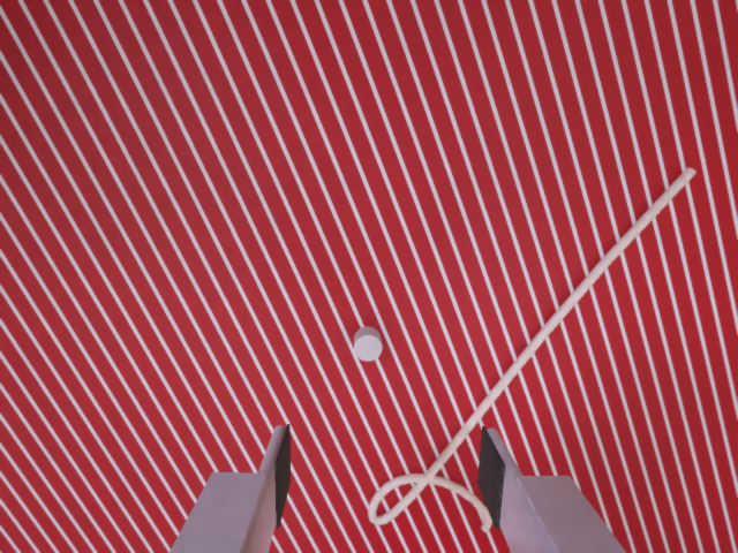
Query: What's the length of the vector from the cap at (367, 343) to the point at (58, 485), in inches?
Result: Close to 8.3 inches.
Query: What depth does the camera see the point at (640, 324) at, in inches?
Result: It's about 9.7 inches away.
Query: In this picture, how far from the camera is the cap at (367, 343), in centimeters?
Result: It's roughly 22.8 centimeters from the lens.
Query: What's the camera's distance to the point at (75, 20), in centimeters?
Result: 20.0 centimeters, roughly.
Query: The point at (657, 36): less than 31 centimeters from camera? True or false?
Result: True
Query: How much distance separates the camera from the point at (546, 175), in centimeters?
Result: Roughly 22.4 centimeters.
